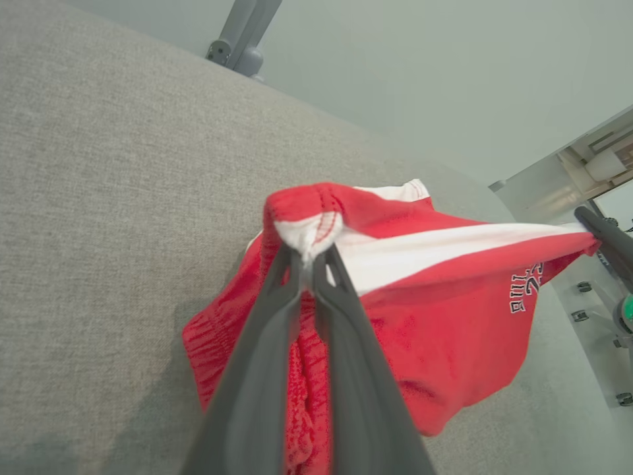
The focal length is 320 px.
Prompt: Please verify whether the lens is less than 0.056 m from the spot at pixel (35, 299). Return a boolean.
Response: False

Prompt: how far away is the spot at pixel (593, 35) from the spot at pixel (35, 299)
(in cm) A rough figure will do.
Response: Around 94 cm

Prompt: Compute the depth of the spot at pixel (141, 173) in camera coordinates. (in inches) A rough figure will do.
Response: Around 7 in

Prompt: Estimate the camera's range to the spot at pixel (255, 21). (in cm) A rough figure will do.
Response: Around 48 cm

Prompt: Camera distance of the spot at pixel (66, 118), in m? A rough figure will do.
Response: Around 0.16 m

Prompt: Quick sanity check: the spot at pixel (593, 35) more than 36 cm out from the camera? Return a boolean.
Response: True

